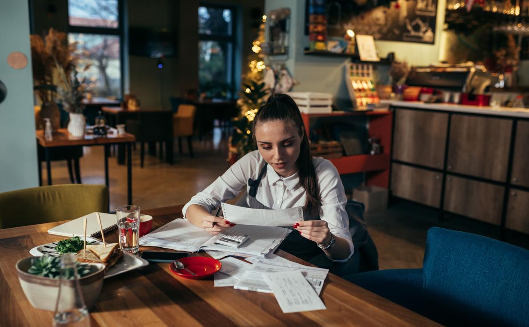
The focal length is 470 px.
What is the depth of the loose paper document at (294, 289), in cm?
124.8
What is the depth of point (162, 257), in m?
1.469
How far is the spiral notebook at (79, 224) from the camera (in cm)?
173.3
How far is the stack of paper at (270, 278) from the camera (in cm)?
132.6
